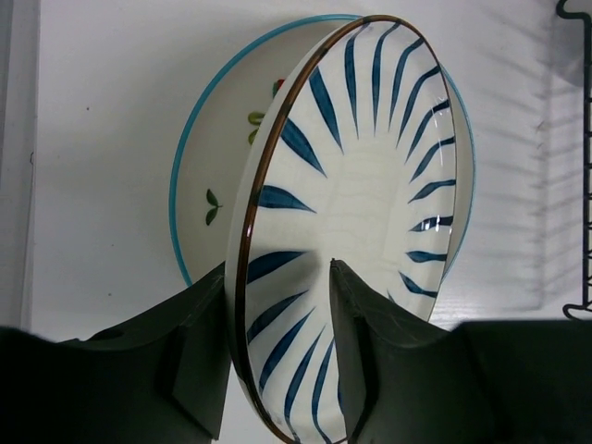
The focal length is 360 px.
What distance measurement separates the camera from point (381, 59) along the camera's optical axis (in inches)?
6.47

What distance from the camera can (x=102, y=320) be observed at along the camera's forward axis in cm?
19.2

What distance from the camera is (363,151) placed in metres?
0.175

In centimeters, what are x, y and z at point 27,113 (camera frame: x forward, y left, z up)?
(16.3, 12.4, 5.0)

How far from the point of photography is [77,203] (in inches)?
6.91

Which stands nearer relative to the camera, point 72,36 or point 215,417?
point 215,417

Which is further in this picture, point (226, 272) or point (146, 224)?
point (146, 224)

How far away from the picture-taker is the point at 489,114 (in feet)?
0.904

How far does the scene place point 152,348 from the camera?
65 millimetres

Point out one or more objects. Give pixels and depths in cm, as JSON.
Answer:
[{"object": "white fruit-motif plate", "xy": [208, 157], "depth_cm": 19.5}, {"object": "striped plate", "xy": [370, 185], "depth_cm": 18.6}]

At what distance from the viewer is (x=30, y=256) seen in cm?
17.3

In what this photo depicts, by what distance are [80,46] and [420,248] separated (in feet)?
0.699

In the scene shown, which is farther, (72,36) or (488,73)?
(488,73)

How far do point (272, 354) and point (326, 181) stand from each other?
0.076 metres

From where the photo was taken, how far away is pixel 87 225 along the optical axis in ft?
0.588

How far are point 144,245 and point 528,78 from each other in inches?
12.10

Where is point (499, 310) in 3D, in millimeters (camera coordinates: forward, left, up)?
(335, -186, -82)

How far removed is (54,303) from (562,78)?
1.311 feet
